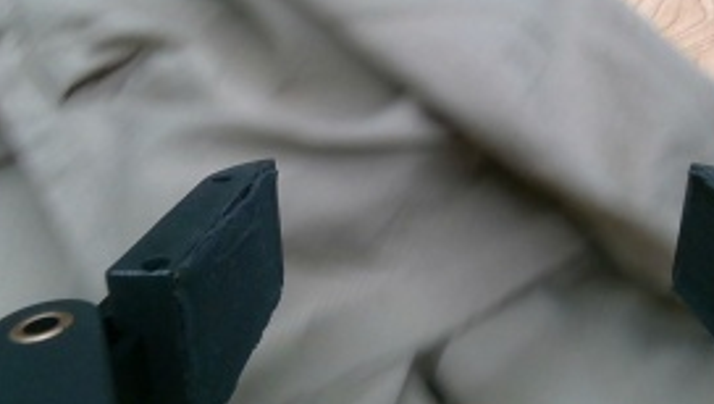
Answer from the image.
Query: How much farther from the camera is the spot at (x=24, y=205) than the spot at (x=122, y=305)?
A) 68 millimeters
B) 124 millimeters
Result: B
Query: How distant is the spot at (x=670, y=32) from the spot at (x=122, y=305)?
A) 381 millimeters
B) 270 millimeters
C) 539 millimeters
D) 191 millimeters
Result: B
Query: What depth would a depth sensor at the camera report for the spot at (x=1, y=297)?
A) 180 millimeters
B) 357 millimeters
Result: A
